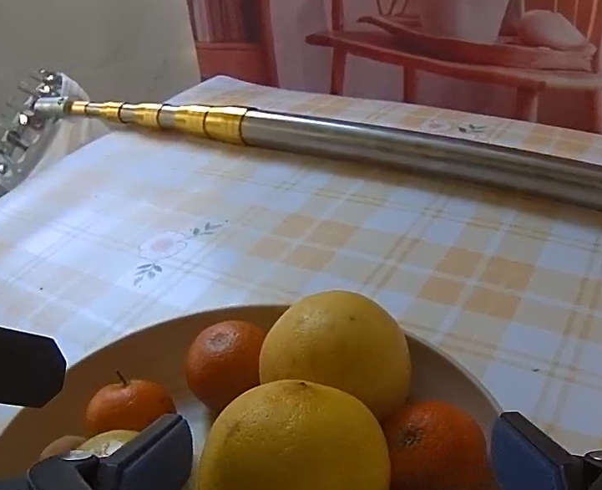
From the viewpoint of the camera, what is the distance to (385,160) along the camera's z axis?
1.410 feet

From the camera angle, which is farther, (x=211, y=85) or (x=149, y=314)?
(x=211, y=85)

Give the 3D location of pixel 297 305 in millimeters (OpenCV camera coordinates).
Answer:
(-1, 22, 231)

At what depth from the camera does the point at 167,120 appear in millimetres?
549

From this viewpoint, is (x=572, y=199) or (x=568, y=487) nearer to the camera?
(x=568, y=487)

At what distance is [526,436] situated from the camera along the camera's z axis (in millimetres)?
107

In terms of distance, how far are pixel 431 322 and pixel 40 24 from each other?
1.28 metres

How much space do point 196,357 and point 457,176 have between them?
227mm

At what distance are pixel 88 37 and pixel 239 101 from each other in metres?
0.87

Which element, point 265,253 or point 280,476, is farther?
point 265,253

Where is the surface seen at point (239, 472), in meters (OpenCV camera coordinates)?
(-0.017, 0.061, 0.161)

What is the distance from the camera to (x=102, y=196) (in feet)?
1.53

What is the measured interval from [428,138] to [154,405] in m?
0.27

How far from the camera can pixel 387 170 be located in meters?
0.43

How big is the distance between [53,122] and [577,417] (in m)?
0.62

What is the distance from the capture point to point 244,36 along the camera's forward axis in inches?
40.96

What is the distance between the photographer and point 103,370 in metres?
0.26

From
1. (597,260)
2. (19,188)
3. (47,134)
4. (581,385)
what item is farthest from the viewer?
(47,134)

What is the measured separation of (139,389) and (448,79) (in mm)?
737

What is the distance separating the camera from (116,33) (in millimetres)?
1321

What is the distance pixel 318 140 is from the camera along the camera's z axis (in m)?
0.46

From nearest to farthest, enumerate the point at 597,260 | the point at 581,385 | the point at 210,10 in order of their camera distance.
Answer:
1. the point at 581,385
2. the point at 597,260
3. the point at 210,10

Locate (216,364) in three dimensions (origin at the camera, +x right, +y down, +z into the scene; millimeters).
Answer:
(-34, 47, 246)
